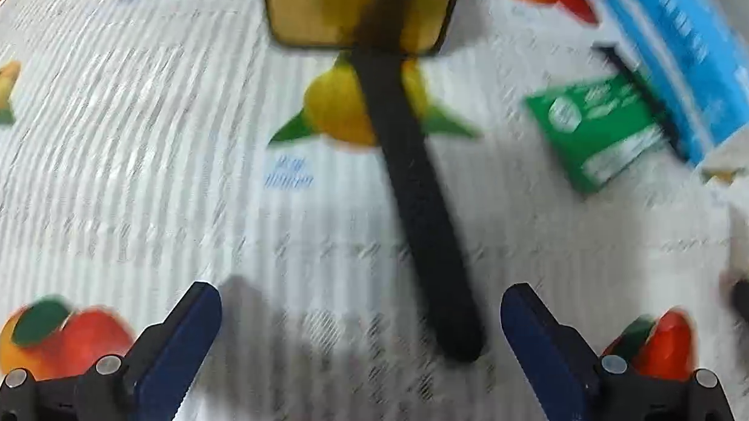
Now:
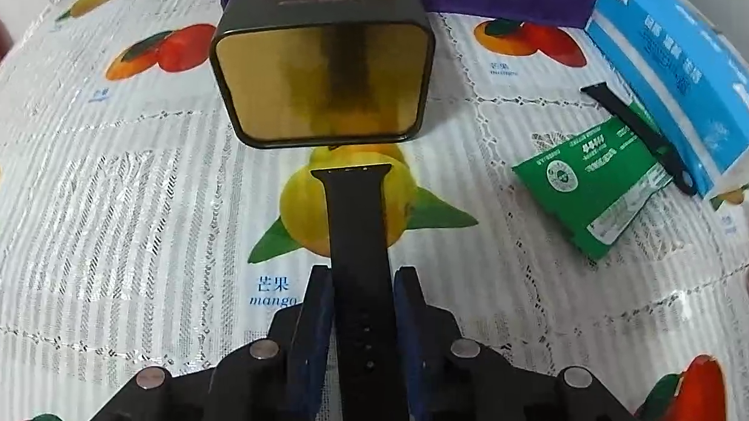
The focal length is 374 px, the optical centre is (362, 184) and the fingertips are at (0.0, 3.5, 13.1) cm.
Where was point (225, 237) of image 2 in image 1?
[248, 122]
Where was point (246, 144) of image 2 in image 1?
[275, 46]
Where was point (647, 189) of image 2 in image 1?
[642, 144]
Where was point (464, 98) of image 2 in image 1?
[482, 32]
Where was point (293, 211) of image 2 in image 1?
[316, 105]
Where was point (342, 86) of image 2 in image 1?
[372, 2]
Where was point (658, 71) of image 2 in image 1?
[667, 43]
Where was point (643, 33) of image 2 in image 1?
[657, 7]
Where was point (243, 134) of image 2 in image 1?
[274, 34]
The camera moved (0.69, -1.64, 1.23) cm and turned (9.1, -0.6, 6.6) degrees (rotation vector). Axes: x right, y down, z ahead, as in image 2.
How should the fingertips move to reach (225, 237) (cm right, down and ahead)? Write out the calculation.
In image 1: (248, 122)
Lens distortion: too large to triangulate
Estimated depth ≈ 13.6 cm
Right of the camera ≈ -5.3 cm
Down from the camera ≈ 2.0 cm
From the fingertips = (right, down, depth) - fingertips = (-5.3, 2.0, 13.6) - (0.0, 3.5, 13.1) = (-5.3, -1.5, 0.5) cm
Between the fingers? no
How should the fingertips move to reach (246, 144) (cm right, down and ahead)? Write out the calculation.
In image 1: (275, 46)
Lens distortion: too large to triangulate
Estimated depth ≈ 15.9 cm
Right of the camera ≈ -5.1 cm
Down from the camera ≈ -1.8 cm
From the fingertips = (right, down, depth) - fingertips = (-5.1, -1.8, 15.9) - (0.0, 3.5, 13.1) = (-5.1, -5.3, 2.8) cm
Between the fingers? no
